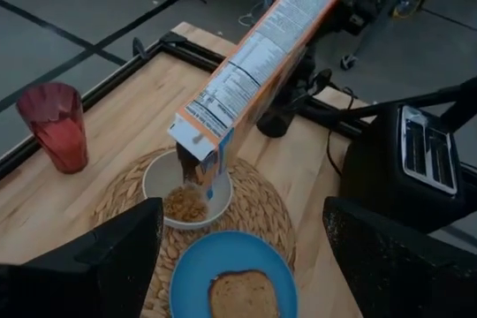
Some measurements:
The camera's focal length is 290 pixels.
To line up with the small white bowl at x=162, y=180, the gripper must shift left.
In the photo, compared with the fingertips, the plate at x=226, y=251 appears lower.
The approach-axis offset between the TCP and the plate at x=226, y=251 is 31.0 cm.
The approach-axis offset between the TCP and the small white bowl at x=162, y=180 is 37.7 cm.
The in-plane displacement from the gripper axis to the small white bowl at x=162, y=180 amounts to 11.9 cm to the left and 15.3 cm down.
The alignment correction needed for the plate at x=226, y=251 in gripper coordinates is 0.3 cm to the left and 25.5 cm down.
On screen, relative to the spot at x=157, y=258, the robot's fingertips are higher.
